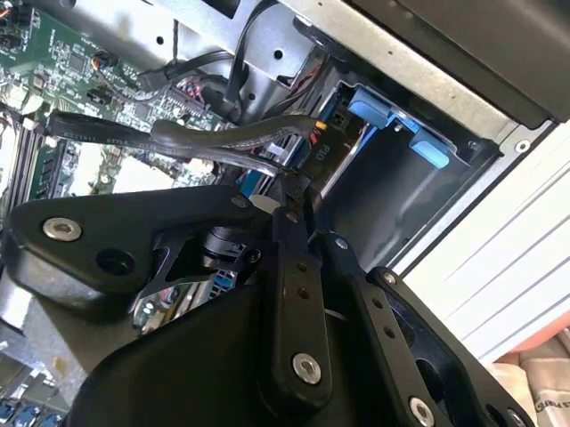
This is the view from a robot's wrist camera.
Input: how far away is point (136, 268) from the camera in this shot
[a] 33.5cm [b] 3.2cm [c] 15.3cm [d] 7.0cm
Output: d
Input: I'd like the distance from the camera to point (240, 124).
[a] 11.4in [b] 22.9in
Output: a
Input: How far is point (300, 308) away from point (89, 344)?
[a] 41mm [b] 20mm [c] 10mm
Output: a
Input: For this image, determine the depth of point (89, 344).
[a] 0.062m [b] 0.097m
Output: a
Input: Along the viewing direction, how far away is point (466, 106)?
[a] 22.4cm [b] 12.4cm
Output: b
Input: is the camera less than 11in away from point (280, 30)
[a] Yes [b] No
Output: a
